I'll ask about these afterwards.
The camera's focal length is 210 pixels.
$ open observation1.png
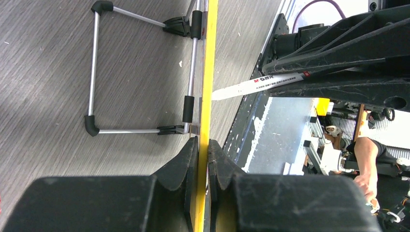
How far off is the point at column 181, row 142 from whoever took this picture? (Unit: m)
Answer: 0.360 m
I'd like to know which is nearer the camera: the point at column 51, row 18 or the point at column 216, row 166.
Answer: the point at column 216, row 166
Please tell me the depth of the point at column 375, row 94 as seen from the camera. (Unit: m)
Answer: 0.125 m
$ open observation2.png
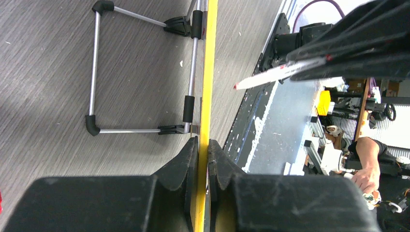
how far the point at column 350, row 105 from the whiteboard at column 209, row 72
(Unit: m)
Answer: 3.911 m
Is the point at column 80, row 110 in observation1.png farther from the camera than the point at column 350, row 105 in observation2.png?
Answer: no
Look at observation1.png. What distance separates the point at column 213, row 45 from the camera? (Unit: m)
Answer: 0.126 m
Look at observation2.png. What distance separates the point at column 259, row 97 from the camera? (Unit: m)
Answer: 0.543 m
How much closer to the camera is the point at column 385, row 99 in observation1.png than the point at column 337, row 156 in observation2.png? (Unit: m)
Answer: 0.917 m
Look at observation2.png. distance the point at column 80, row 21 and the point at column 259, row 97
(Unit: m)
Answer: 0.424 m
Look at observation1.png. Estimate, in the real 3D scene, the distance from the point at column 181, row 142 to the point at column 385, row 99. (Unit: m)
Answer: 0.285 m
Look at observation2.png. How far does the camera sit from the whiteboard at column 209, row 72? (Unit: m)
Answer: 0.125 m
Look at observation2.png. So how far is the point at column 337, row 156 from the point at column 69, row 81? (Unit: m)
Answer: 1.173 m
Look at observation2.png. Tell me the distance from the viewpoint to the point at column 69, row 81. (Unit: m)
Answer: 0.228 m
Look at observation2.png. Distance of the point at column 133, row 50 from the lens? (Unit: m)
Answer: 0.279 m
